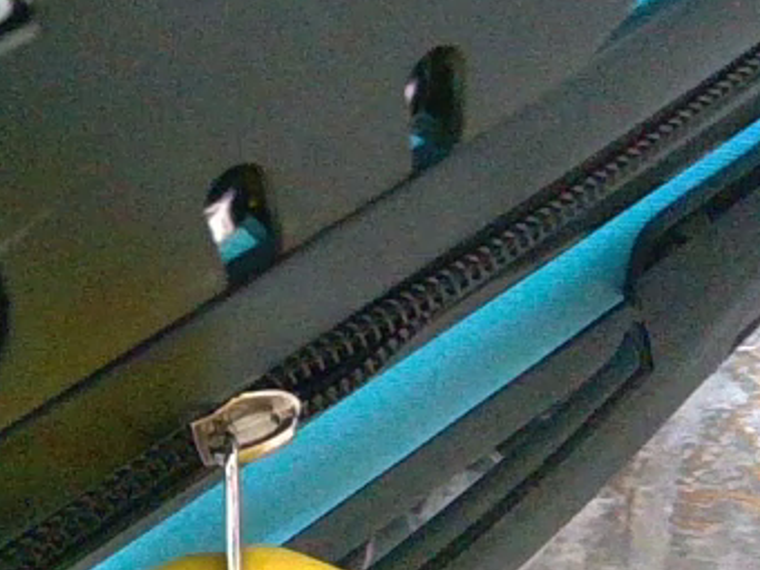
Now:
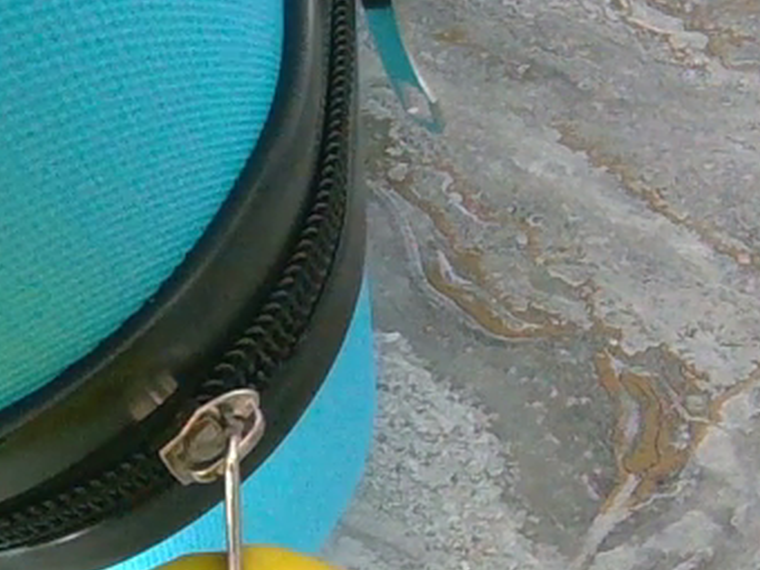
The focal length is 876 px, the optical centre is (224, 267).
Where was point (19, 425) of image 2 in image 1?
moved
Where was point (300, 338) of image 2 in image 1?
moved
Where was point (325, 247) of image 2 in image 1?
moved
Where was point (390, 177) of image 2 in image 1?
hidden
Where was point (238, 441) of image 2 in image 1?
moved
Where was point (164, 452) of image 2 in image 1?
moved
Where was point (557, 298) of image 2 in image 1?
hidden
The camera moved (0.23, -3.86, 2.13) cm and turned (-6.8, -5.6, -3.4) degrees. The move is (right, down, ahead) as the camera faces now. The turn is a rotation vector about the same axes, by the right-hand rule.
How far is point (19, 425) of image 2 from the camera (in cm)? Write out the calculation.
In image 1: it moved, so can't triangulate
Depth by eye ~ 8.1 cm
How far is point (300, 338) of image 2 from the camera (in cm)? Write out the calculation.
In image 1: it moved, so can't triangulate
Depth by eye ~ 10.1 cm
